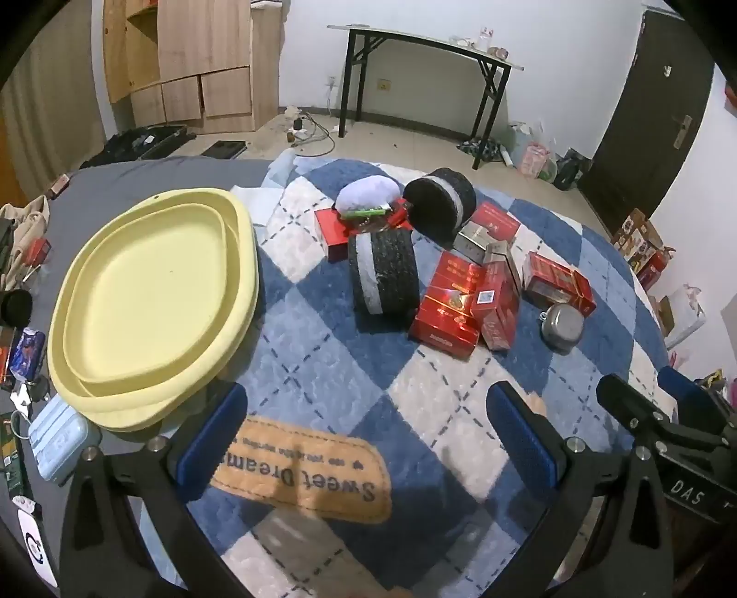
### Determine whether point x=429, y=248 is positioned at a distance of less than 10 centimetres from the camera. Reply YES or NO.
NO

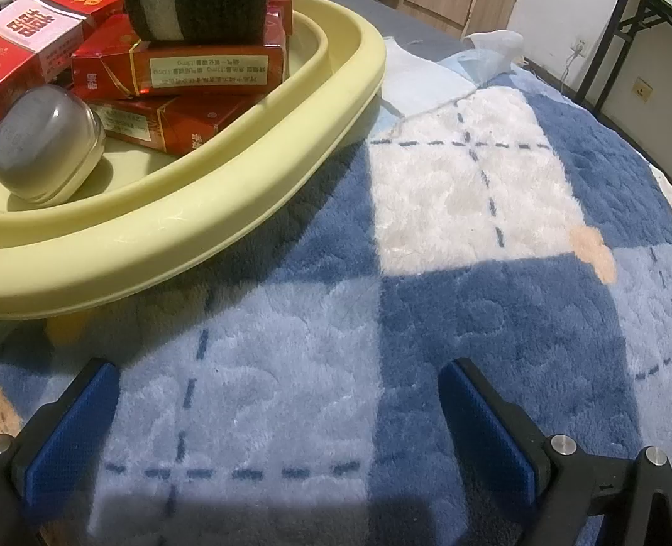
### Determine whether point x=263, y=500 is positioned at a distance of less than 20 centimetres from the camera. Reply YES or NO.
YES

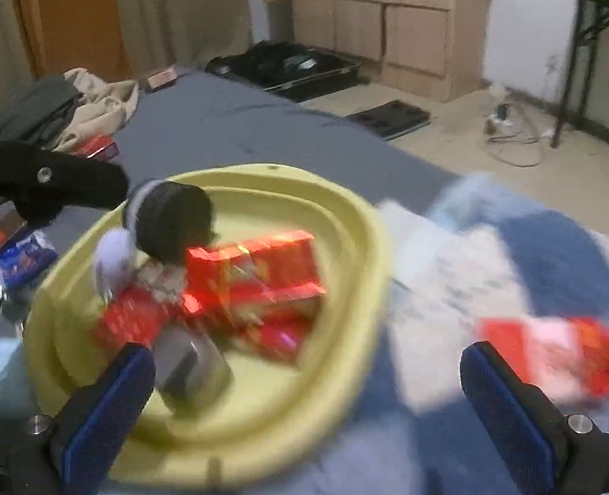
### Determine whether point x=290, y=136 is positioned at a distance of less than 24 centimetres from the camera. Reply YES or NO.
NO

